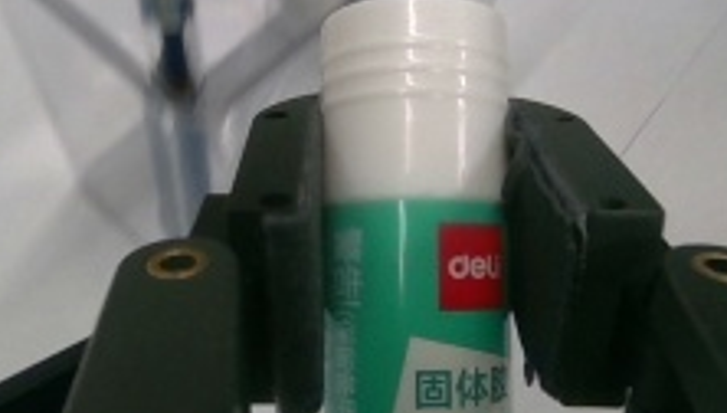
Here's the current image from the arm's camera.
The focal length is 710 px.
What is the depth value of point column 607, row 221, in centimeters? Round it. approx. 8 cm
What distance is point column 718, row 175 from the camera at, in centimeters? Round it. approx. 25 cm
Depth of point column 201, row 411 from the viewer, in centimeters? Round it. approx. 6 cm
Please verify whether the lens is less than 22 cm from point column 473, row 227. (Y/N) Y
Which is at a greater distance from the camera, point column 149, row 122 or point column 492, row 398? point column 149, row 122
